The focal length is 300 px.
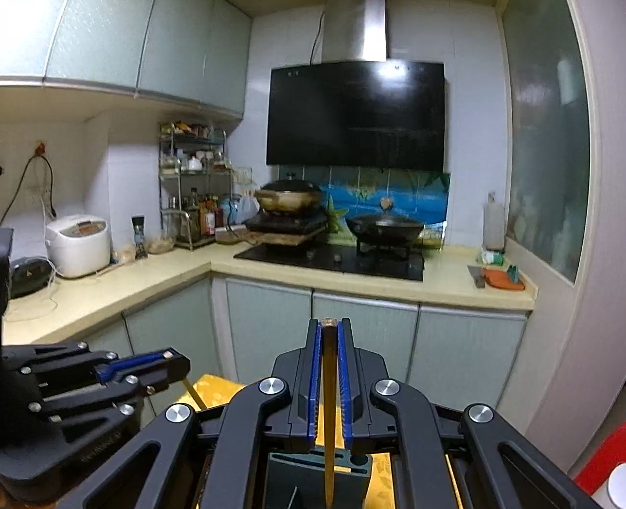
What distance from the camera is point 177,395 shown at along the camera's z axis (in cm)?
99.5

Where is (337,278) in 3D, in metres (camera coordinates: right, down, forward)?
(0.082, 0.079, 0.988)

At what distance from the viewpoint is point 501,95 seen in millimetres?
1082

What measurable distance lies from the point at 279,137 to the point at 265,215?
1.369ft

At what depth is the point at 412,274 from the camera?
102.1 centimetres

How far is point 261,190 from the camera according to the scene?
1.197 meters

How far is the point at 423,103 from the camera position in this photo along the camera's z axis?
1.120 m

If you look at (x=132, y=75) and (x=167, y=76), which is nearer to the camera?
(x=132, y=75)

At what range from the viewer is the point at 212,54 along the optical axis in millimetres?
1192

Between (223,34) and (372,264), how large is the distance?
1.391m

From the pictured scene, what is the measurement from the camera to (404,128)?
1.180 meters

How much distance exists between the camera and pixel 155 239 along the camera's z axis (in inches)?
48.63

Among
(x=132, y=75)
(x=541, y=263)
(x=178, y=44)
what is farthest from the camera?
(x=178, y=44)

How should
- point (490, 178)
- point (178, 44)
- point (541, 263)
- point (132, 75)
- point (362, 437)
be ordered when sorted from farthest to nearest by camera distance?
point (490, 178) → point (178, 44) → point (132, 75) → point (541, 263) → point (362, 437)

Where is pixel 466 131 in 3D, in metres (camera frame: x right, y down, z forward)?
(0.717, -0.583, 1.194)

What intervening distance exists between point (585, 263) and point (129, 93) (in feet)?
4.904

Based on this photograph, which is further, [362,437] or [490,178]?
[490,178]

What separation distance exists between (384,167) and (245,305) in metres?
0.826

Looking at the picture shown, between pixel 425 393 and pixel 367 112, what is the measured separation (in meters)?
1.188

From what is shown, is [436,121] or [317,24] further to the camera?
[317,24]

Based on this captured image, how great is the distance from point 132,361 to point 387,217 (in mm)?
1024

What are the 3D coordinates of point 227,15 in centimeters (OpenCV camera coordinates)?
(-48.5, -129.2, 119.1)

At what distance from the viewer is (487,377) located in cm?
86.8
